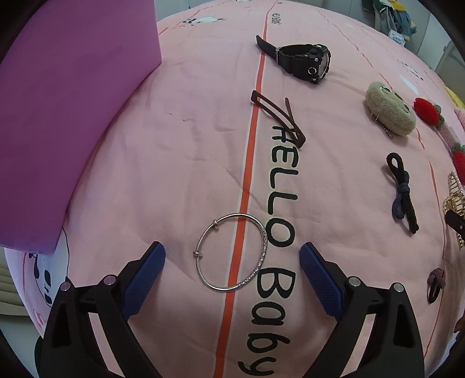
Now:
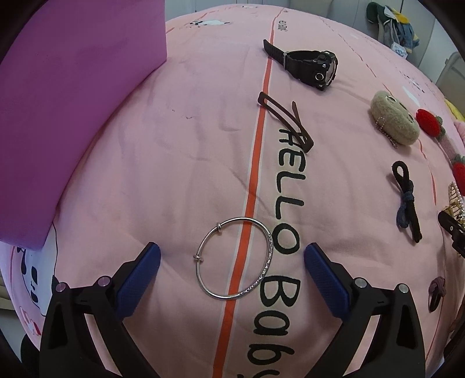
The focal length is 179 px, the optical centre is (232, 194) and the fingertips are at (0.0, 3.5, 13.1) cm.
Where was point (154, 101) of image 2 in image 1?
[152, 105]
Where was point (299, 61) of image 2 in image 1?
[291, 56]
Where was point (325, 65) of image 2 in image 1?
[317, 59]
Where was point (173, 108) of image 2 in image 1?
[170, 112]
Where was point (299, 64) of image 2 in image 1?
[291, 59]
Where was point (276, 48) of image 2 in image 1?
[268, 44]
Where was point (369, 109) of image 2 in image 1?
[364, 100]
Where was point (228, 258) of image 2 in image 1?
[225, 252]
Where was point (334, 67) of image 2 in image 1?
[327, 60]
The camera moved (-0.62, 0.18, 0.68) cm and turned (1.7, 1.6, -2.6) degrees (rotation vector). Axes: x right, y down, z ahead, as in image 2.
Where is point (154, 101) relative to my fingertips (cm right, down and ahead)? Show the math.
In image 1: (152, 105)
Lens distortion: too large to triangulate
Depth ≈ 15.2 cm
Right of the camera ≈ -8.0 cm
Down from the camera ≈ -9.6 cm
From the fingertips = (right, down, depth) − fingertips = (-8.0, -9.6, 15.2) − (0.0, 3.5, 13.1) = (-8.0, -13.1, 2.1) cm
If I closed now, would that point be between the fingertips? no
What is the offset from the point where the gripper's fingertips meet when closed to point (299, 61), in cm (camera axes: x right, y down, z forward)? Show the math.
In image 1: (291, 56)
Lens distortion: too large to triangulate
Depth ≈ 15.5 cm
Right of the camera ≈ 7.8 cm
Down from the camera ≈ -15.5 cm
From the fingertips = (right, down, depth) − fingertips = (7.8, -15.5, 15.5) − (0.0, 3.5, 13.1) = (7.8, -19.0, 2.4) cm
If I closed now, would that point be between the fingertips? no
